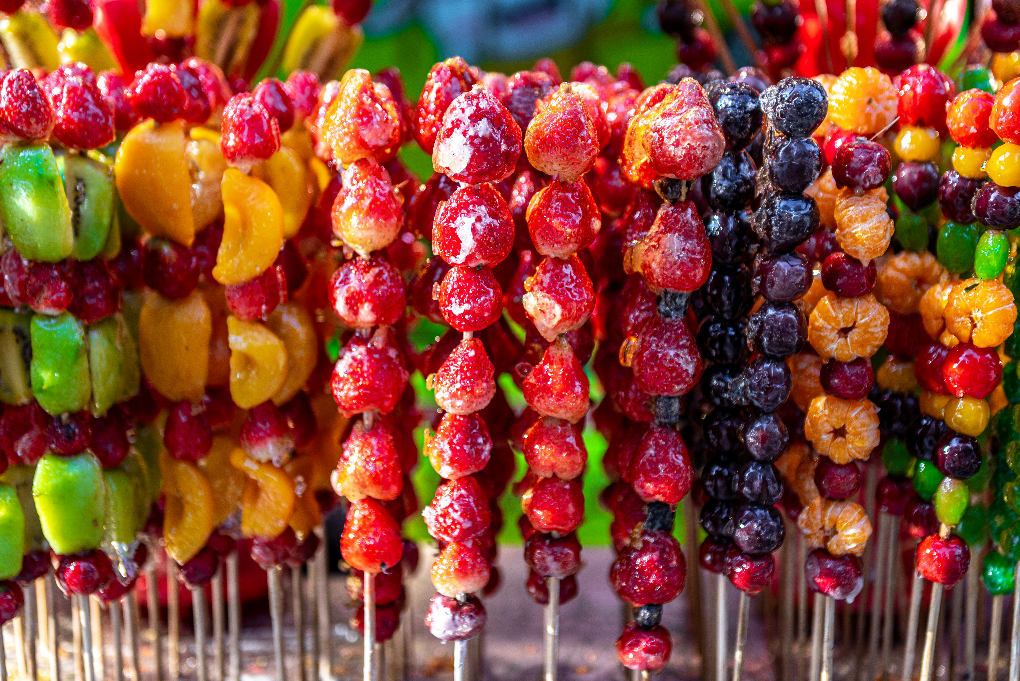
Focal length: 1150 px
the yellow candied fruit piece near <175, 345> len (centimetres) ... 4
grip width for the yellow candied fruit piece near <175, 345> (centimetres) ... 3
distance from camera to the yellow candied fruit piece near <175, 345> (centimetres) ... 49
